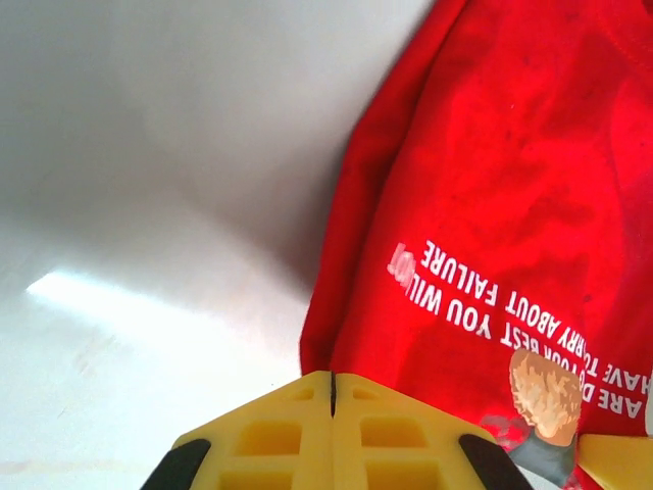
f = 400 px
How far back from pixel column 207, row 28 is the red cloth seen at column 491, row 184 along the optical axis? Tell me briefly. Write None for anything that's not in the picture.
Close to 5.6cm.

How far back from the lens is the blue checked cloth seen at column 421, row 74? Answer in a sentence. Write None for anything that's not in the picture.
None

